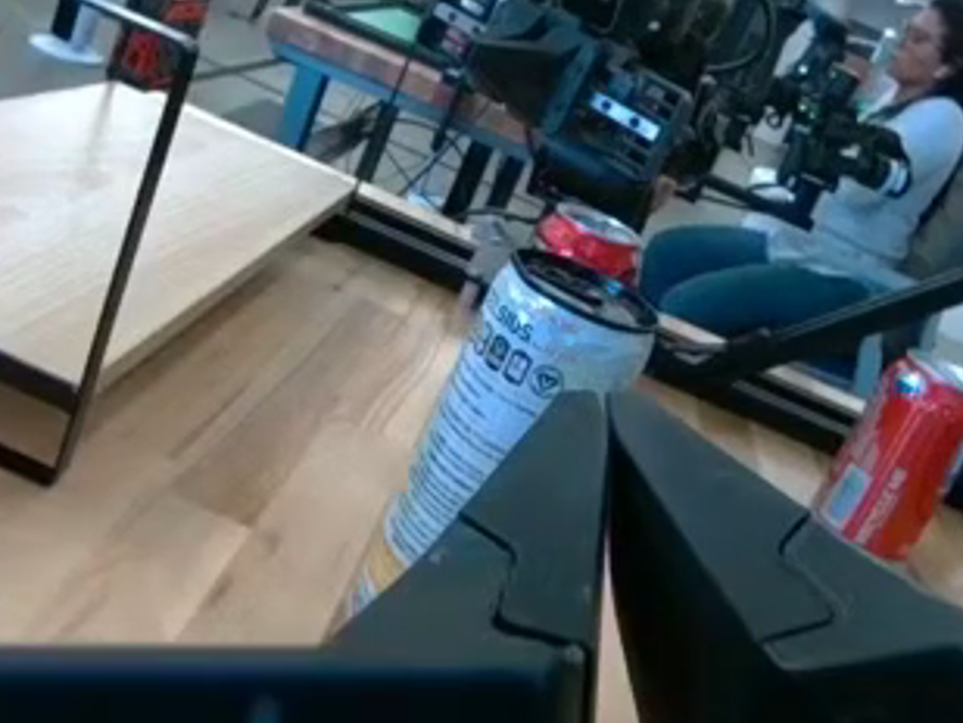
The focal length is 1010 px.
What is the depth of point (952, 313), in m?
0.831
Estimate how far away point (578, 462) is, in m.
0.086
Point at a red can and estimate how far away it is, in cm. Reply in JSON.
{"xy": [920, 428], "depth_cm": 58.7}
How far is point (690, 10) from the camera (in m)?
0.637
